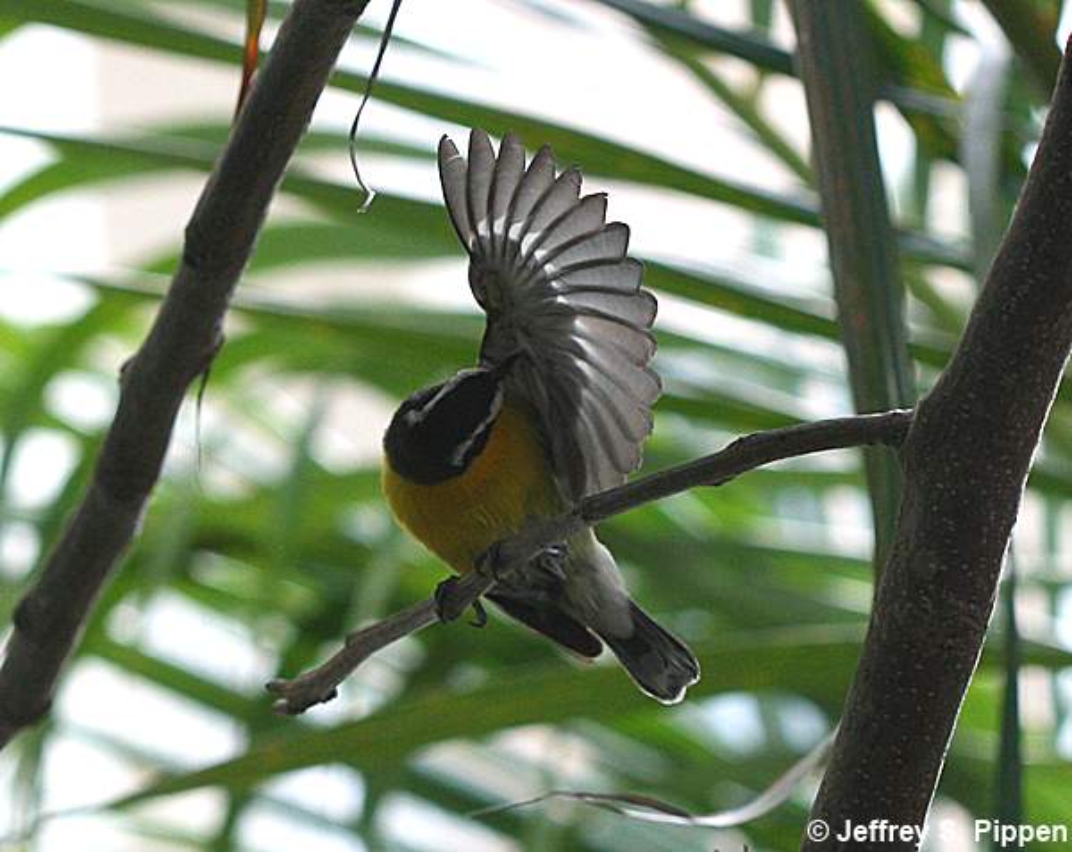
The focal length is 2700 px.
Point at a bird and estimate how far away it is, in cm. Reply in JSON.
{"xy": [538, 402], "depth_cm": 72.5}
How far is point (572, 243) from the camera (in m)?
0.618
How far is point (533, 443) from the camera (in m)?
0.808
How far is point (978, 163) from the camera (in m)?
0.642
